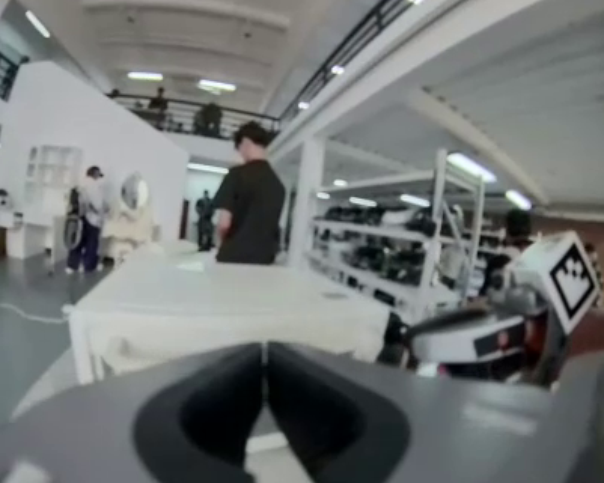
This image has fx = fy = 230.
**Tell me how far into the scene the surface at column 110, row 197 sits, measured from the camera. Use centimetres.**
264.8 centimetres

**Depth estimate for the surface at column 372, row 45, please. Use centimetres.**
160.4 centimetres

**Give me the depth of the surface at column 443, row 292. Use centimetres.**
164.0 centimetres

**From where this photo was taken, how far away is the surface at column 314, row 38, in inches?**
134.9 inches

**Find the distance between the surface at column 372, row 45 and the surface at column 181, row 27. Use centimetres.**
511.9 centimetres

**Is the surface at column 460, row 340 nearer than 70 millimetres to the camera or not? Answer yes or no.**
no

